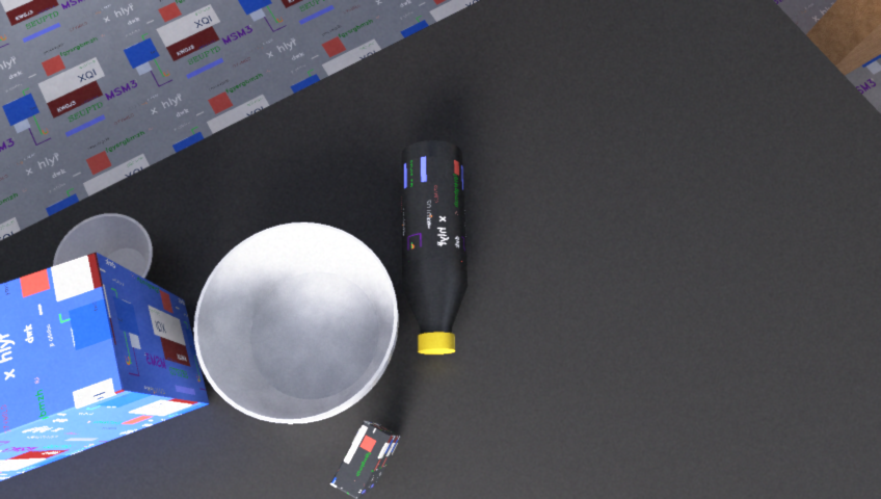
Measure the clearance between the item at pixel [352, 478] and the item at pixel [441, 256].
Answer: Around 0.064 m
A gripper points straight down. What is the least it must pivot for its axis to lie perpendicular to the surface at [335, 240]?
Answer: Around 84°
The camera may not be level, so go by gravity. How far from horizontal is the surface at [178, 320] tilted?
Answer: Around 90°
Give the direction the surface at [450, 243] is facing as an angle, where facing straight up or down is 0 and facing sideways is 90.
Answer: Around 30°
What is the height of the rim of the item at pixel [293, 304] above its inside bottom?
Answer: Around 0.068 m
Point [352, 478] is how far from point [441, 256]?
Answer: Around 0.181 m
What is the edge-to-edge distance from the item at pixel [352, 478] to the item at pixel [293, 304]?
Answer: Around 0.019 m
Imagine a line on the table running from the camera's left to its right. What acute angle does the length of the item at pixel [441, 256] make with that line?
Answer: Around 88°
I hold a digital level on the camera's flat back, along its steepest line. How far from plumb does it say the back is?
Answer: Around 72°
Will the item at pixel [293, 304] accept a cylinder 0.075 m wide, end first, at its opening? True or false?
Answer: True
